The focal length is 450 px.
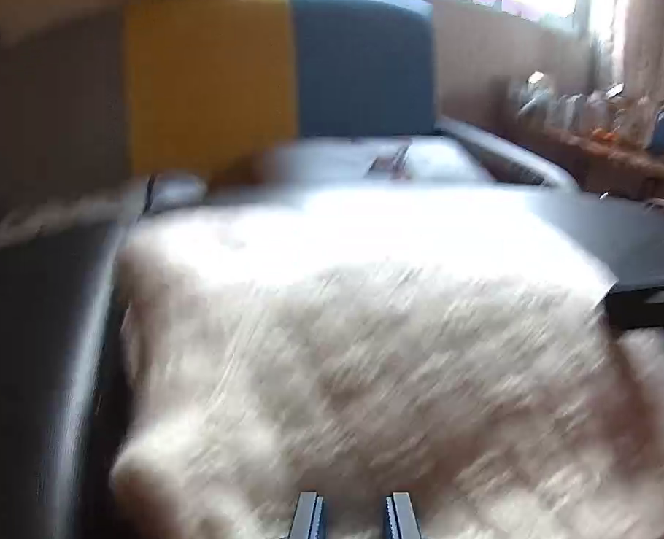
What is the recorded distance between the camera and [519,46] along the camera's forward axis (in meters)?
1.401

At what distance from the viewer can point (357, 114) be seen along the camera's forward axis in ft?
3.452

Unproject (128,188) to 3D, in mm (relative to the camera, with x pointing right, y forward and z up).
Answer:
(-393, 809, 177)

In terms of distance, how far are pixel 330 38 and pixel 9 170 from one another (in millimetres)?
795

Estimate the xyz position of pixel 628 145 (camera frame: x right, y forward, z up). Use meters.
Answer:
(1.053, 1.350, 0.529)

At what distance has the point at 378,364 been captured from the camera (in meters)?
0.146

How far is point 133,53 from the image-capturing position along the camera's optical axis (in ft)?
2.818

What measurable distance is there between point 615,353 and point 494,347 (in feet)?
0.178

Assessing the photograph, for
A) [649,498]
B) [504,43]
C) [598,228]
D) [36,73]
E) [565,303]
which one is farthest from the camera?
[504,43]

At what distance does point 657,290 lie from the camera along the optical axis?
13.9 cm

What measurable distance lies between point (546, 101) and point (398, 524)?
59.50 inches

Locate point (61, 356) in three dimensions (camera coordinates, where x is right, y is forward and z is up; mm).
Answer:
(-183, 260, -48)

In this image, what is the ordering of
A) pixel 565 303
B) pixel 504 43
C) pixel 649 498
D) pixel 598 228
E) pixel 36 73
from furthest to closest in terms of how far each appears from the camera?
pixel 504 43 → pixel 36 73 → pixel 598 228 → pixel 565 303 → pixel 649 498

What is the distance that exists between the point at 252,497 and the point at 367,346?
0.063 metres

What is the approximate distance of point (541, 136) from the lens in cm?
125.2

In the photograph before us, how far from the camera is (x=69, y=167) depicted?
0.884 m

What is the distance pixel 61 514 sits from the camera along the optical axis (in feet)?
0.518

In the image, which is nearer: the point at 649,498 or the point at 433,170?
the point at 649,498

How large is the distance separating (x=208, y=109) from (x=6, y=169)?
49.4cm

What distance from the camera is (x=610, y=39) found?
4.374 feet

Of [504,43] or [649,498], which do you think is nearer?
[649,498]

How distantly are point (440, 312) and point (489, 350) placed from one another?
2.3cm

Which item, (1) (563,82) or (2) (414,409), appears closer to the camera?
(2) (414,409)
